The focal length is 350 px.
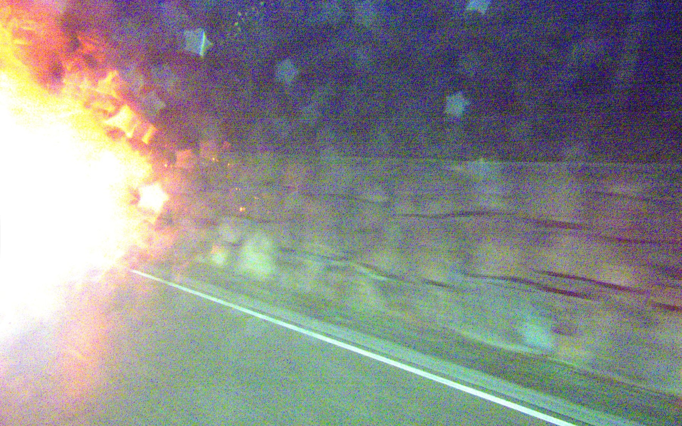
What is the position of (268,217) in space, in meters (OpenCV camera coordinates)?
(-1.50, -0.10, 7.03)

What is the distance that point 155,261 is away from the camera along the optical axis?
756cm

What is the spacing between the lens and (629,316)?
13.2 ft

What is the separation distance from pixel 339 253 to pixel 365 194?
1.10 m

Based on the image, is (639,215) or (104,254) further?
(104,254)

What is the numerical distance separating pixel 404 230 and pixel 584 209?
7.88 feet

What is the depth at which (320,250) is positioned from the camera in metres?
6.29

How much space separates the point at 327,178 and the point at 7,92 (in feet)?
83.7

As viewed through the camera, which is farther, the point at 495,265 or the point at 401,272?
the point at 401,272

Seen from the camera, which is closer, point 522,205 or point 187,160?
point 522,205

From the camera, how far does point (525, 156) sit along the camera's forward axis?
27.2ft

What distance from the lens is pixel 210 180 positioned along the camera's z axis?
27.0 ft

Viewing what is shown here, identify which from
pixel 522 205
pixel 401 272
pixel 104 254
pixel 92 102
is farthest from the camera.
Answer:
pixel 92 102

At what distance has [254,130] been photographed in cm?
1277

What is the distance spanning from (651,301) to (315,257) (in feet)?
15.4

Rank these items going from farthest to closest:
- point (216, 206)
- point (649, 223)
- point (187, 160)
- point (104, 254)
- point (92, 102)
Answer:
1. point (92, 102)
2. point (187, 160)
3. point (216, 206)
4. point (104, 254)
5. point (649, 223)

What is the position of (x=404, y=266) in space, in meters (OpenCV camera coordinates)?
(0.98, 0.66, 5.52)

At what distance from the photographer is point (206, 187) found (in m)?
8.18

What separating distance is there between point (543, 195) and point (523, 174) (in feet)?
1.39

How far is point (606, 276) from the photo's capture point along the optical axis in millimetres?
4238

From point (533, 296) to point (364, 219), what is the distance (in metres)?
2.78

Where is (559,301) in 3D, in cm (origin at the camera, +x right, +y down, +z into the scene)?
(273, 95, 441)

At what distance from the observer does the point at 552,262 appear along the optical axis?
4.53 metres
